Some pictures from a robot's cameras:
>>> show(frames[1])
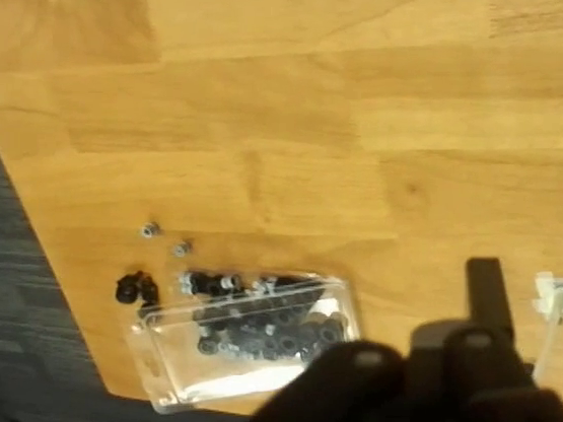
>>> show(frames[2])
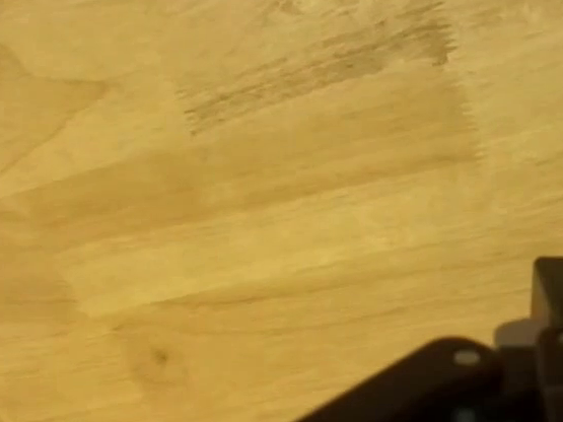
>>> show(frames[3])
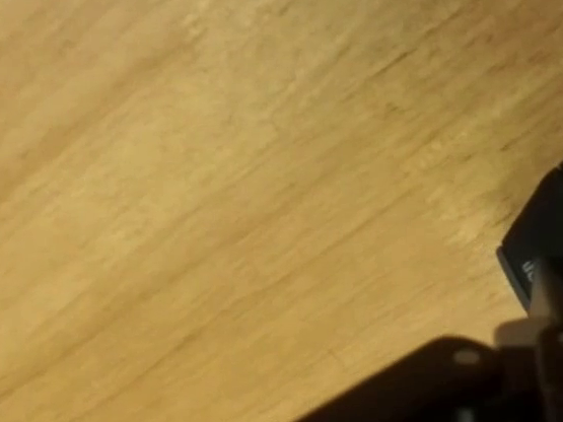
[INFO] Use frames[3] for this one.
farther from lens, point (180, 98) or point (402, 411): point (180, 98)
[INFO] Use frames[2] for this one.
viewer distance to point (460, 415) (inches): 4.4
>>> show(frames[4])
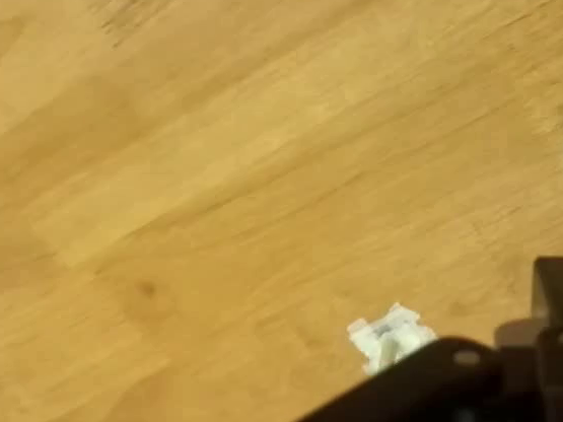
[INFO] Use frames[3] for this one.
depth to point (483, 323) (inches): 8.0
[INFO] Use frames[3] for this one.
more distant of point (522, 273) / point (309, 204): point (309, 204)
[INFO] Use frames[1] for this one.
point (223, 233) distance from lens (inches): 26.8
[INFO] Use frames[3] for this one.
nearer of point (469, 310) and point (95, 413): point (469, 310)
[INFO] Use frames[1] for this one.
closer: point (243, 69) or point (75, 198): point (243, 69)
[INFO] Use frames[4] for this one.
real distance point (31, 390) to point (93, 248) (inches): 4.8
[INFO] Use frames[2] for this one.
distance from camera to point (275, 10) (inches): 13.1
